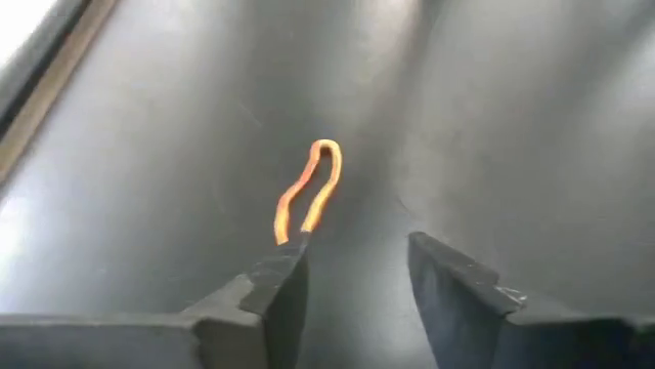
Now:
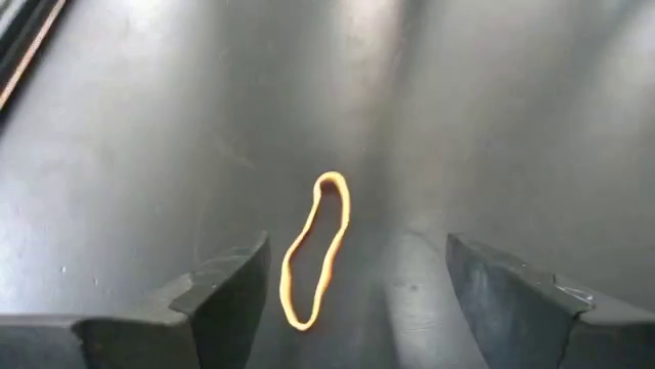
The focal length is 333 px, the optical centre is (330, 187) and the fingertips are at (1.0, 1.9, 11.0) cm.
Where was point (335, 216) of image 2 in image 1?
[327, 174]
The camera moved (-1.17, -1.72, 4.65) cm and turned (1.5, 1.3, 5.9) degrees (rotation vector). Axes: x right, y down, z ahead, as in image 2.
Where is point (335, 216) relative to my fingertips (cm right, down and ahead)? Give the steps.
Same point in image 1: (327, 174)
Lens distortion: small
With the camera's turn undone = (327, 174) rotated by (-1.5, -1.3, -5.9) degrees = (319, 183)
Disparity in y = 183 - 216 = -33 px
Pixels from centre = 183 - 187 = -4 px
Depth = (focal length · move down - pixels from centre · move ahead) / disparity = (333 · (-1.72) - (-4) · 4.65) / (-33) = (-572.76 - (-18.6)) / (-33) = -554.16 / (-33) = 16.8 cm
Right of the camera = (x - centre x) · depth / focal length = (335 - 330) · 16.8 / 333 = 0.3 cm
Down from the camera = (y - centre y) · depth / focal length = (216 - 187) · 16.8 / 333 = 1.5 cm
From the fingertips = (right, down, depth) - fingertips = (0.3, 1.5, 16.8) - (1.0, 1.9, 11.0) = (-0.7, -0.4, 5.8) cm
Between the fingers? no
